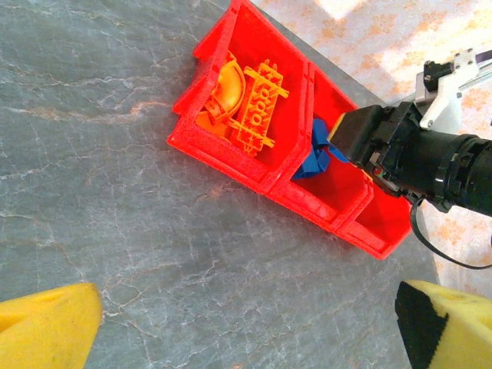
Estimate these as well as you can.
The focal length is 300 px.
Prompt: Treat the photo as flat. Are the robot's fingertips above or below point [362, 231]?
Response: Below

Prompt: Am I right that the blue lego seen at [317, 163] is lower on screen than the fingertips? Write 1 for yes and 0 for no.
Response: 0

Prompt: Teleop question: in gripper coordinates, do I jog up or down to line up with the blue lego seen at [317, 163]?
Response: Down

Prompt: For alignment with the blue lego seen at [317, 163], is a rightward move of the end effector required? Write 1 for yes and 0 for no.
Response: 1

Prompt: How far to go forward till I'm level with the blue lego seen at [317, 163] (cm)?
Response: About 30.1 centimeters

